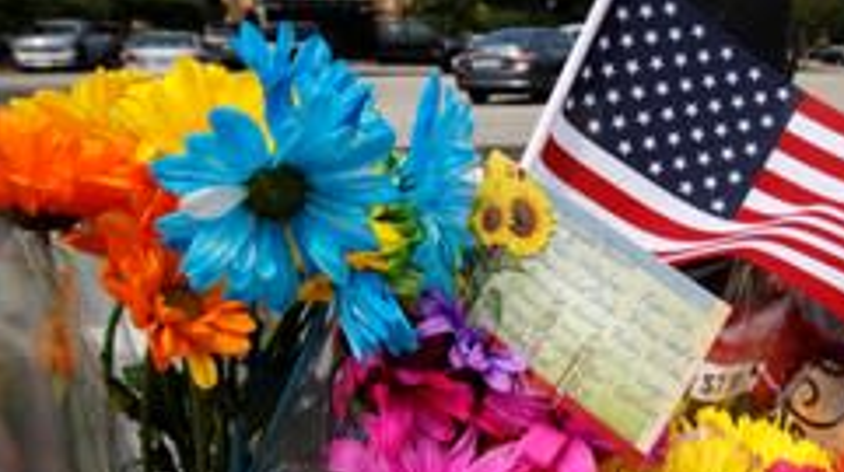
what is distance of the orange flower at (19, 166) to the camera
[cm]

roughly 34.3cm

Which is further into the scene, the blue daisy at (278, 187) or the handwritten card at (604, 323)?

the handwritten card

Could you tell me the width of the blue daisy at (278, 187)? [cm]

roughly 6.5cm

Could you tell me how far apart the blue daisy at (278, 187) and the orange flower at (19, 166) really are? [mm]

roughly 66mm

